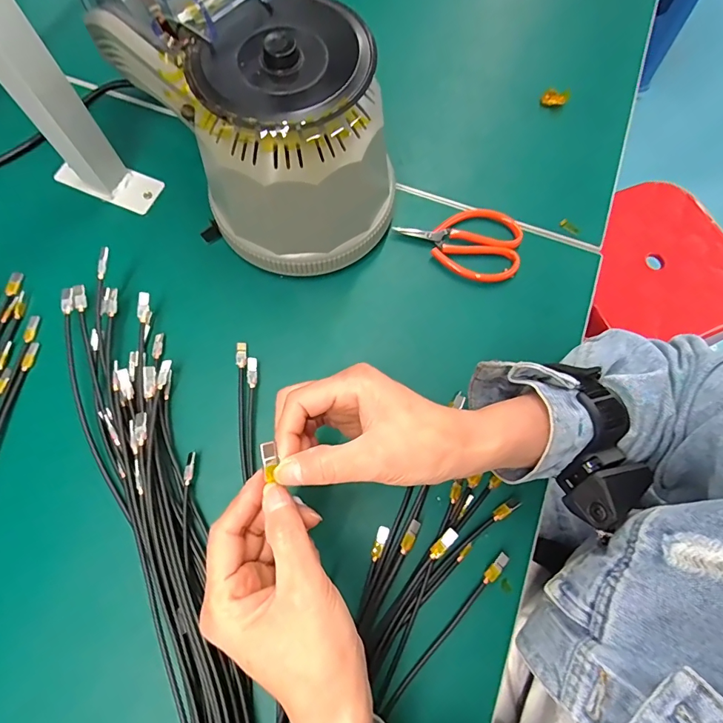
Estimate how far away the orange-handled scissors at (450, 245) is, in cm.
39.0
